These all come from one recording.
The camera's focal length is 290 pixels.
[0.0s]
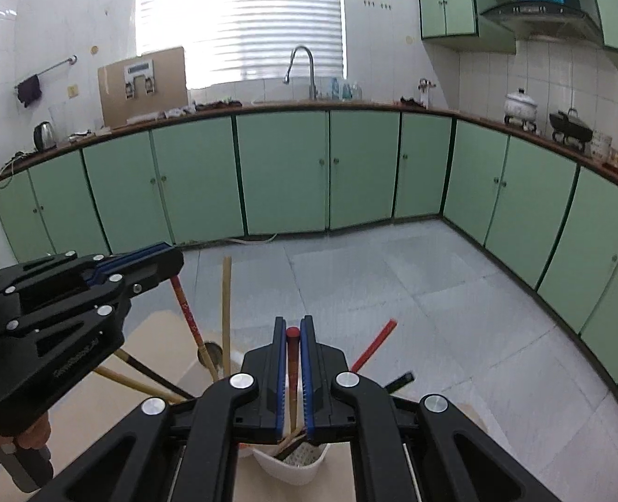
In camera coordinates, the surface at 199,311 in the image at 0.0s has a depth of 3.9 feet.
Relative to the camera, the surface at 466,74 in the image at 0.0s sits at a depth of 6.1 feet.
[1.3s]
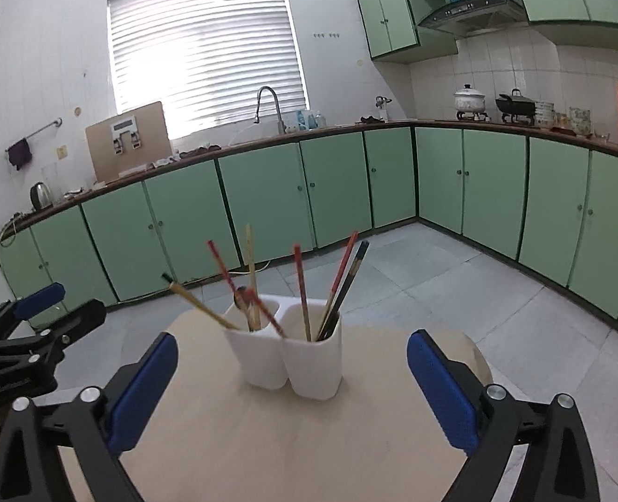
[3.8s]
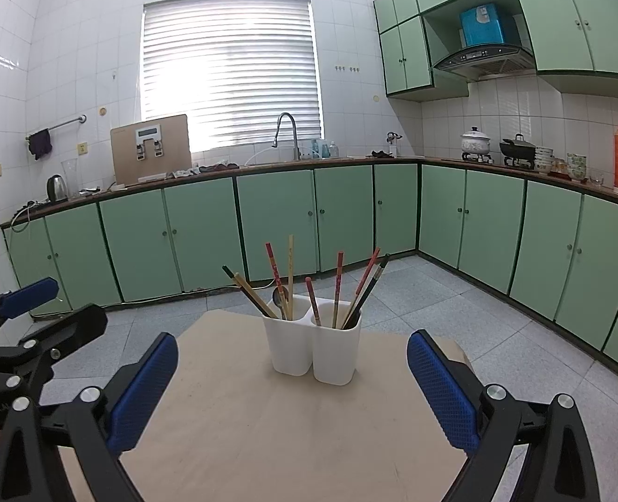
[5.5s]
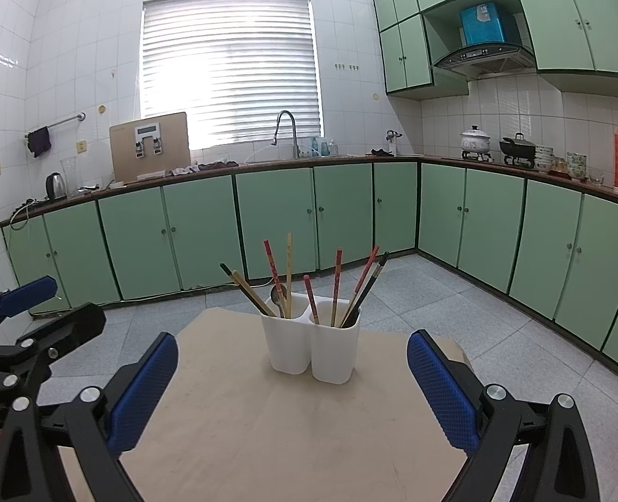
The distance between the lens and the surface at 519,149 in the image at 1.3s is 3.6 feet.
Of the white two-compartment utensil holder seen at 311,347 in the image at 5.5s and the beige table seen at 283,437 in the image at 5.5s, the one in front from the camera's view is the beige table.
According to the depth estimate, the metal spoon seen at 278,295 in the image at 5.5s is 1.5 feet from the camera.
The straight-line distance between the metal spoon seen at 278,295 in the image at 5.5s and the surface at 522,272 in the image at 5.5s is 5.0 feet.
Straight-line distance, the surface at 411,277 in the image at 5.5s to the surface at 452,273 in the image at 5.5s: 1.1 feet.
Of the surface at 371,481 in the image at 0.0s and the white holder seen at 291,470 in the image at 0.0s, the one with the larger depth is the white holder seen at 291,470 in the image at 0.0s.
